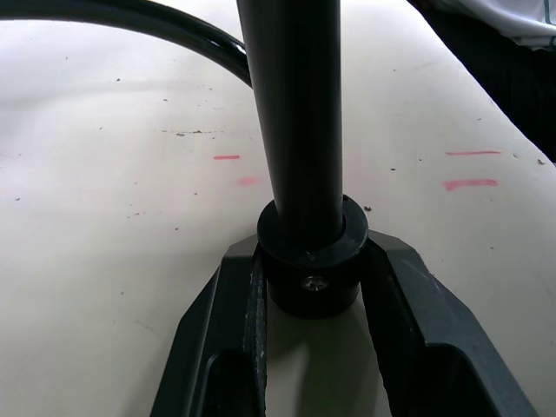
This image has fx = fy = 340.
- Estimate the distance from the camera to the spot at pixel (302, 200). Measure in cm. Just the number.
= 7.5
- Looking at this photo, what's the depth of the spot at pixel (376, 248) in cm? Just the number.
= 8.2
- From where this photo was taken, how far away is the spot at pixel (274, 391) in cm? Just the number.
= 8.6
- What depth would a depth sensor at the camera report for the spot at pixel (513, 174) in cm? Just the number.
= 14.0
